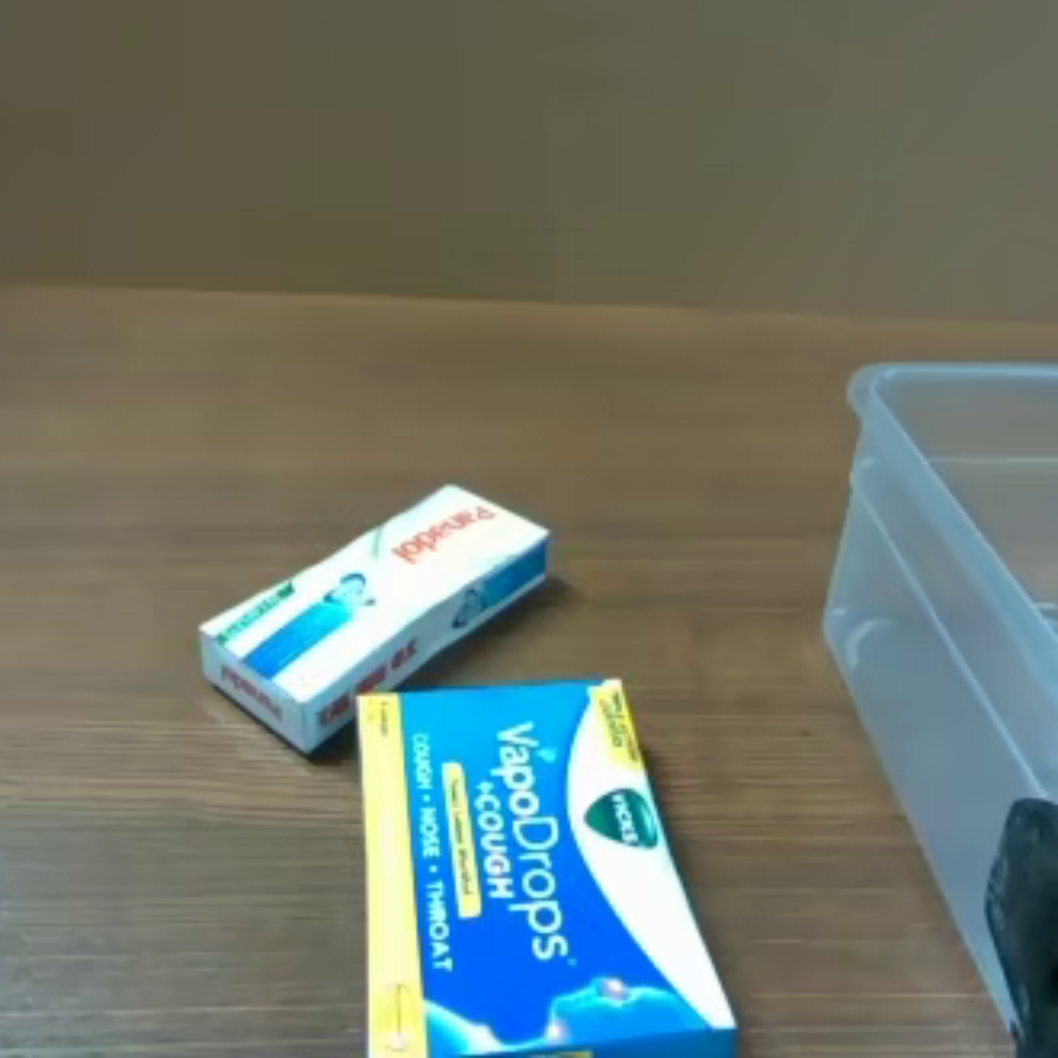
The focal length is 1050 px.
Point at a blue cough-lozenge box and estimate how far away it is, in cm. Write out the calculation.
Location: (533, 934)
Endpoints: (371, 877), (672, 868)
Size in the image = sqrt((672 - 371)**2 + (877 - 868)**2) = 301 px
Real size ~ 7.4 cm
Distance = focal length * real size / size in the image = 1050 * 7.4 / 301 = 25.8 cm
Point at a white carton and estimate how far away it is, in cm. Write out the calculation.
Location: (341, 629)
Endpoints: (339, 553), (418, 662)
Size in the image = sqrt((418 - 339)**2 + (662 - 553)**2) = 135 px
Real size ~ 4.6 cm
Distance = focal length * real size / size in the image = 1050 * 4.6 / 135 = 35.8 cm
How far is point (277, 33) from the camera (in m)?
0.538
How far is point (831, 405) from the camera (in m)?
0.531
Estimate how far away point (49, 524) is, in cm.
41.7
